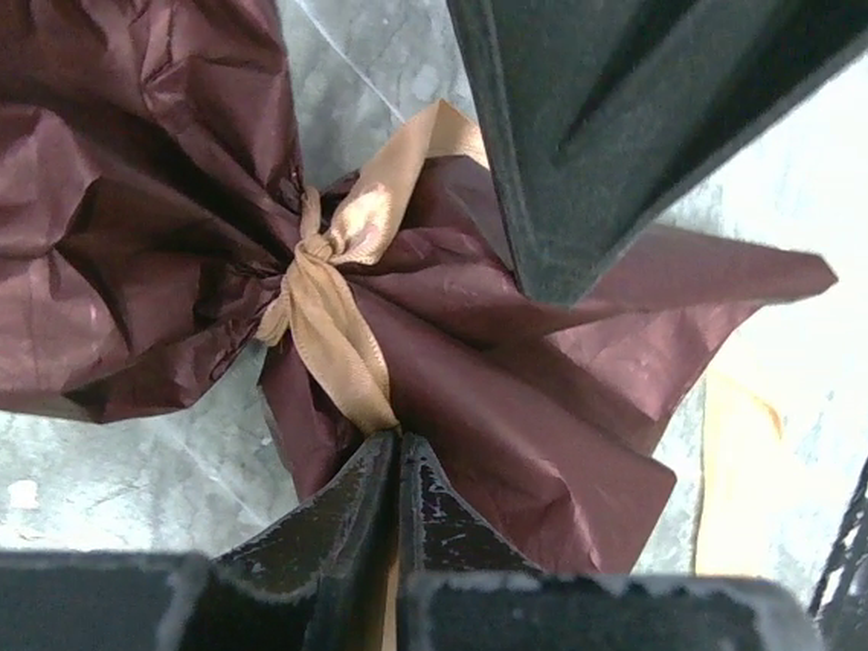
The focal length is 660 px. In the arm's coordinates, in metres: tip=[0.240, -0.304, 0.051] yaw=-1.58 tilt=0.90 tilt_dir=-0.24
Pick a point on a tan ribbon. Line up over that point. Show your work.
Tan ribbon: pixel (339, 351)
Going straight down, the gripper lands at: (365, 429)
Error right in the picture ~ -0.015 m
Error up in the picture ~ 0.021 m
Picture right, in the arm's axes = (cos(yaw), sin(yaw)) = (cos(-1.58), sin(-1.58)) = (-0.009, -1.000)
Picture up, in the arm's axes = (-sin(yaw), cos(yaw)) = (1.000, -0.009)
Move = error right * picture right + error up * picture up = -0.015 * (-0.009, -1.000) + 0.021 * (1.000, -0.009) = (0.021, 0.015) m
Goal = tip + move = (0.240, -0.304) + (0.021, 0.015) = (0.261, -0.289) m
Distance to move = sqrt(0.021**2 + 0.015**2) = 0.026 m
Lined up to begin with (within 0.02 m)? 0.026 >= 0.02, so no
